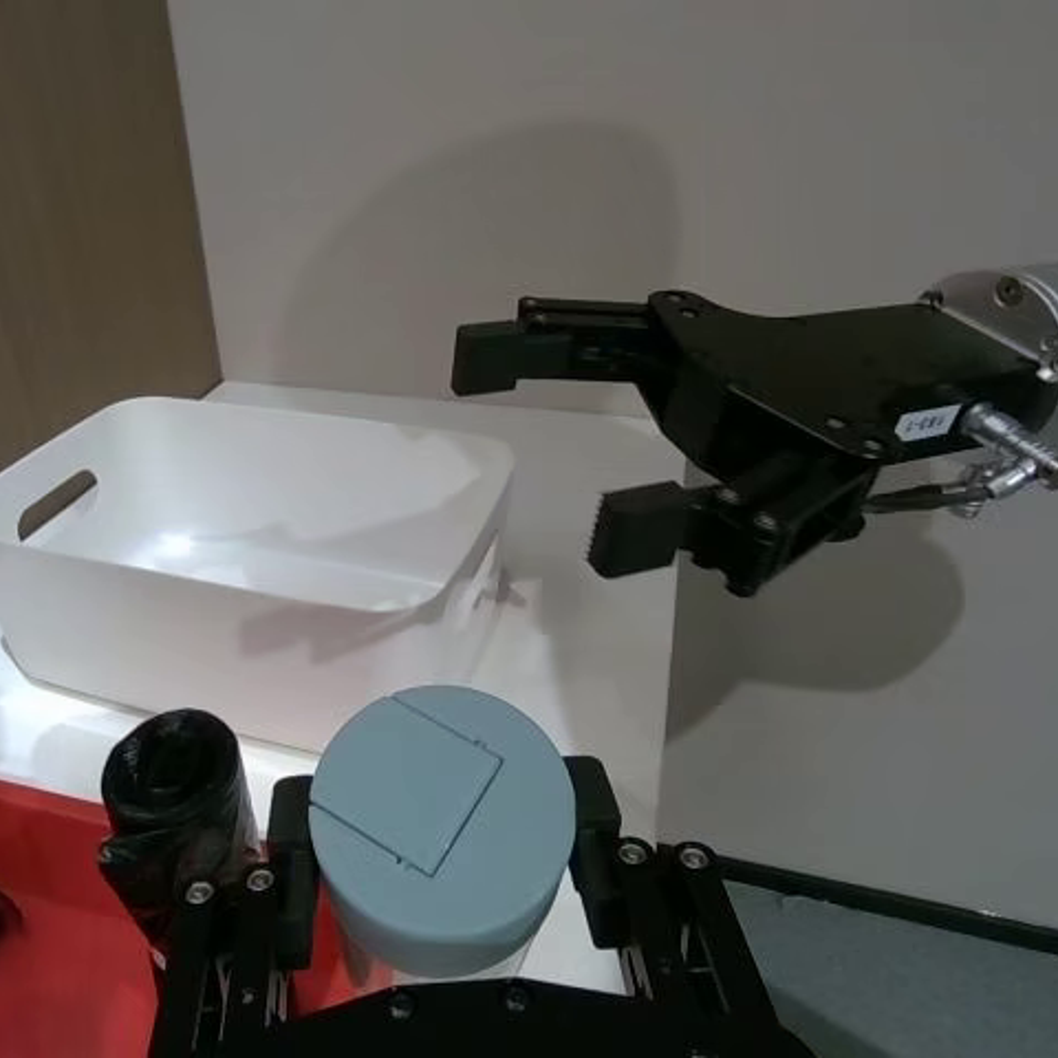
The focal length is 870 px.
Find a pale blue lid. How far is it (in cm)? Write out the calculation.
Pixel: (441, 792)
Edge pixels: (311, 830), (574, 830)
Size in the image = 574 − 311 = 263 px
True size ≈ 4.9 cm
Depth = focal length × true size ÷ size in the image = 870 × 4.9 ÷ 263 = 16.2 cm
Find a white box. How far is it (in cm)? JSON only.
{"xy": [265, 567], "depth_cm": 64.0}
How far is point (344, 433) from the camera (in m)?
0.592
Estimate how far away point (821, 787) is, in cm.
103.3
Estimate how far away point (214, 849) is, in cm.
25.4
